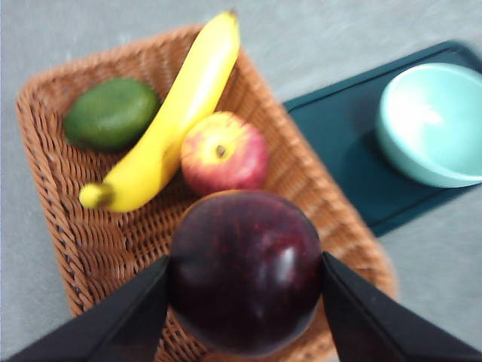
To end up at the plum, does the teal bowl at pixel (431, 124) have to move farther from the camera or closer to it?
Options: farther | closer
Answer:
closer
If the basket at pixel (53, 218) were slid to the dark tray at pixel (338, 162), which way would it move in the image, down or up?
Options: up | down
Answer:
up
The basket at pixel (53, 218) is the goal; which way does the plum move relative to the camera: farther or closer?
Options: farther | closer
Answer:
farther
